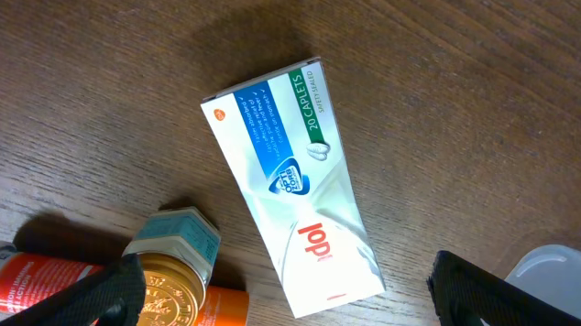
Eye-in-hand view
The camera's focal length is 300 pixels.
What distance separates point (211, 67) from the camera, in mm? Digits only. 138
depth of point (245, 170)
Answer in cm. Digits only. 12.6
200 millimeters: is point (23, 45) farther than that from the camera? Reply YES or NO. NO
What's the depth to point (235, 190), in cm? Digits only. 16.0
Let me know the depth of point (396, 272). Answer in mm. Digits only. 184
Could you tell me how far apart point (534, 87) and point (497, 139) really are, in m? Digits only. 0.030
